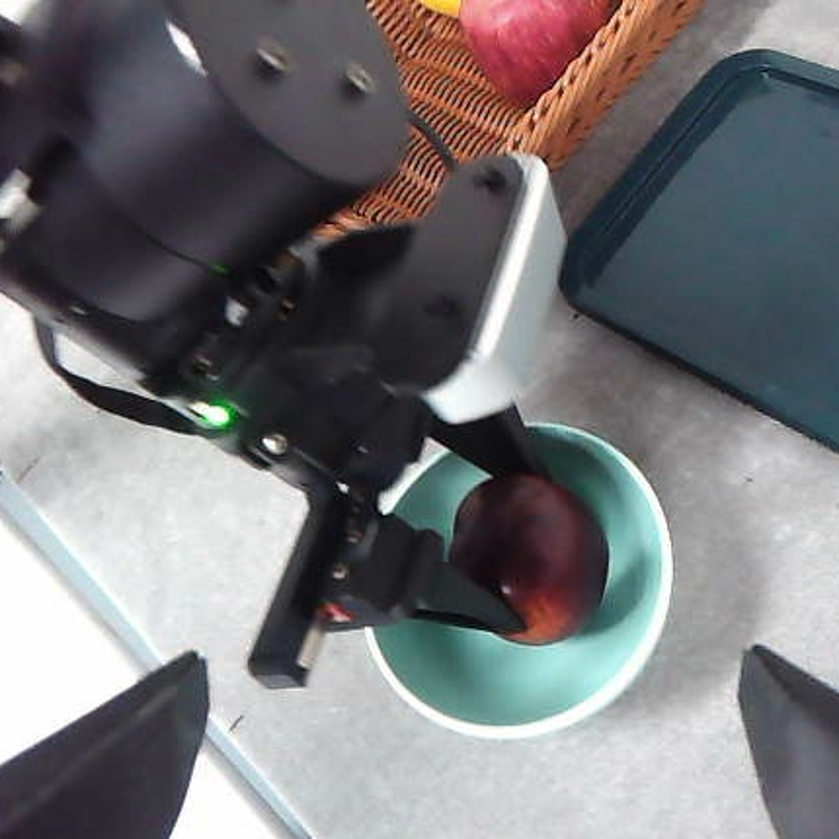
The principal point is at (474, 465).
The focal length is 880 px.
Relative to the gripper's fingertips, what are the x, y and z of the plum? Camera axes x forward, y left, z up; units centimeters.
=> (18.1, -1.8, 0.2)
